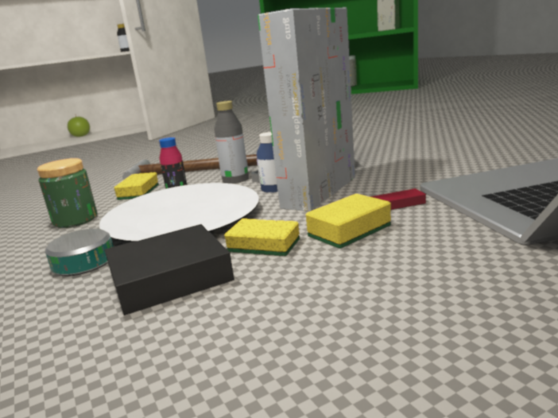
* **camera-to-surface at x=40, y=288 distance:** 22.2 inches
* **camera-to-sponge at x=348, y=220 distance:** 22.7 inches
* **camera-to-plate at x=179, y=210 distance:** 30.7 inches
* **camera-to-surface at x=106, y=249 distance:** 22.1 inches
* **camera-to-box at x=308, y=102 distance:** 26.6 inches
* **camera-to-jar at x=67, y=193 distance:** 29.3 inches
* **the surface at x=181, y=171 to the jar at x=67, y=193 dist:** 8.2 inches
